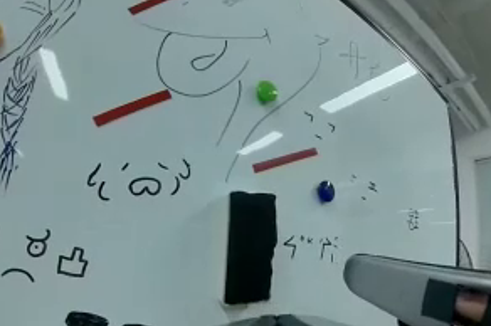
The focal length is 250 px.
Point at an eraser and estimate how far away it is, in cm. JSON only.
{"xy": [249, 247], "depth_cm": 27.3}
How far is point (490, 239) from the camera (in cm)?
213.7
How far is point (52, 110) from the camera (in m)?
0.181
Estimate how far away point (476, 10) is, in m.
1.544
